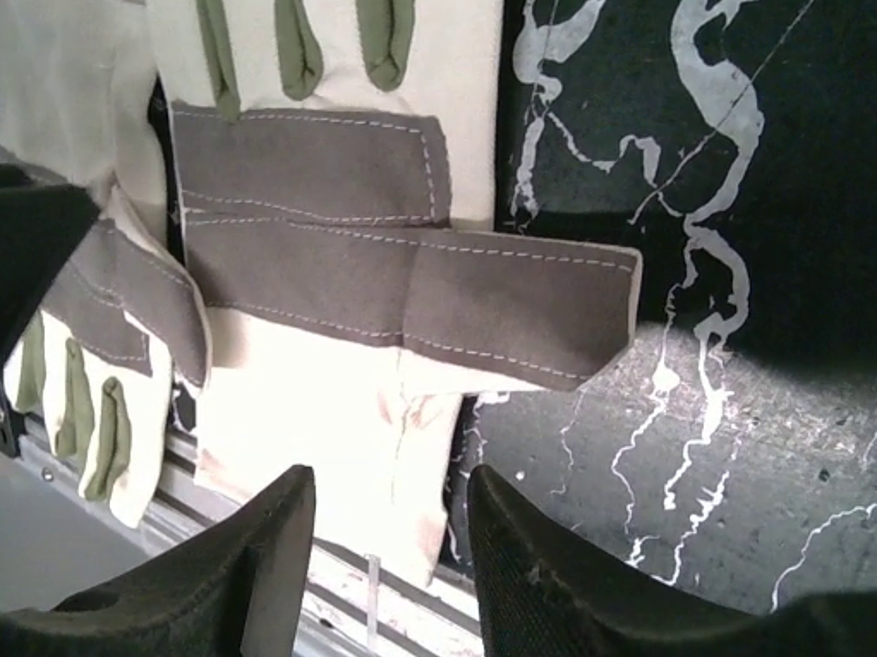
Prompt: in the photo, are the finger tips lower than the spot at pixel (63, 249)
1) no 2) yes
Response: 2

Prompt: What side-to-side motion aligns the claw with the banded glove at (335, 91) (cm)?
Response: Left by 1.8cm

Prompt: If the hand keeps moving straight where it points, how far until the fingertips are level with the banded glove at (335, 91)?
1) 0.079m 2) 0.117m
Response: 2

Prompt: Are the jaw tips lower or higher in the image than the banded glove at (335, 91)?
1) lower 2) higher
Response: 1

